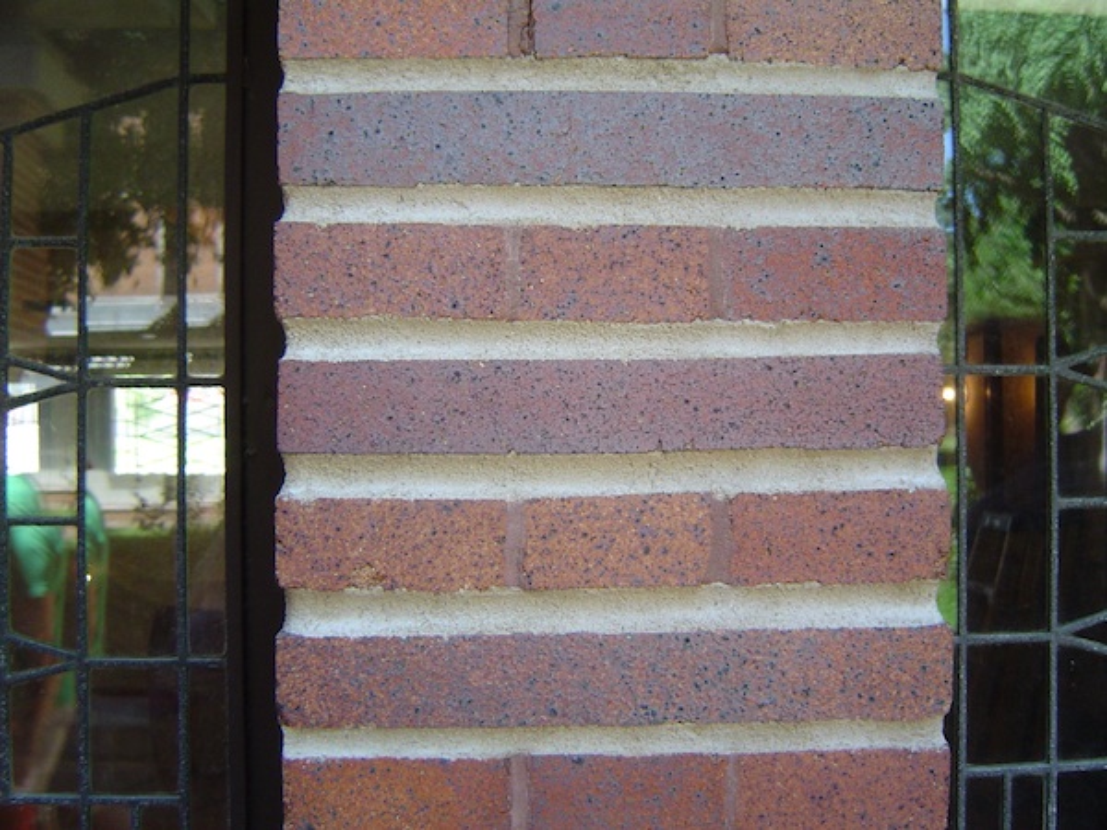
depth reading for the speckled brick at x=615, y=681: 23 inches
